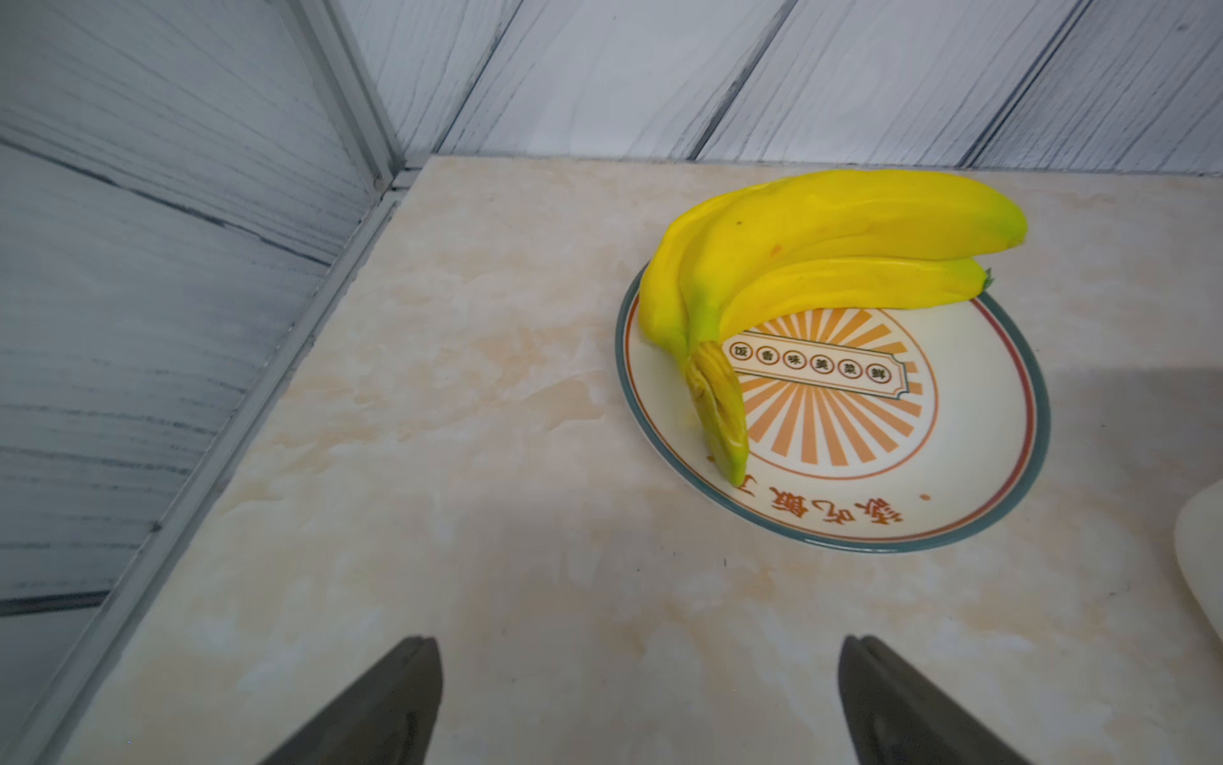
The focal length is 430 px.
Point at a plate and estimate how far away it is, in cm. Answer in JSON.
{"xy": [898, 405], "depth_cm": 20.5}
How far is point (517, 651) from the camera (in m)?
0.158
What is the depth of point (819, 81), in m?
0.328
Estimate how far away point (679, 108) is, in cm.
34.7
